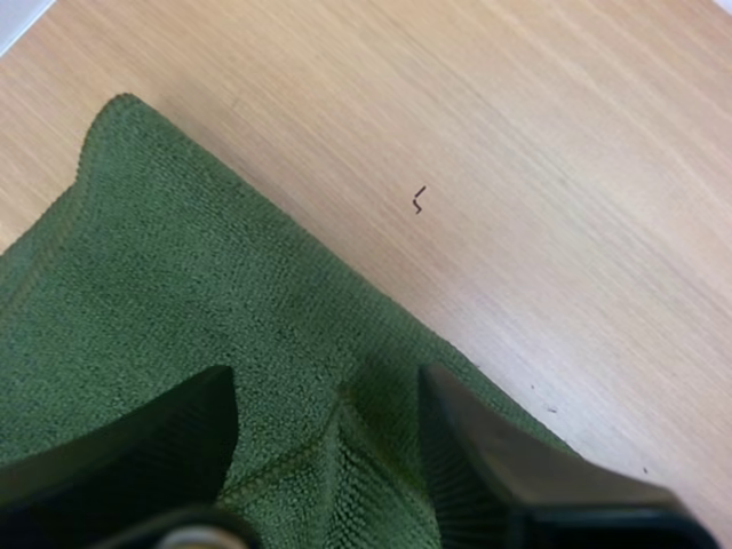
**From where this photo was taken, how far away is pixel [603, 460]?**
Around 0.15 m.

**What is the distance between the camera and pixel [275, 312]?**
Around 0.15 m.

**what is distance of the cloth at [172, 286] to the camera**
Around 0.15 m.

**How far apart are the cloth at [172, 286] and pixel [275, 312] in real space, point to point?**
Around 0.04 m.

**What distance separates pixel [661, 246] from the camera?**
Around 0.15 m.

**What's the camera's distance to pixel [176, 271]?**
Around 0.15 m.

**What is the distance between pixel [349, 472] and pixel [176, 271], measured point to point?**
Around 0.09 m.

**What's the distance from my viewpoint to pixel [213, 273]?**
Around 0.15 m.

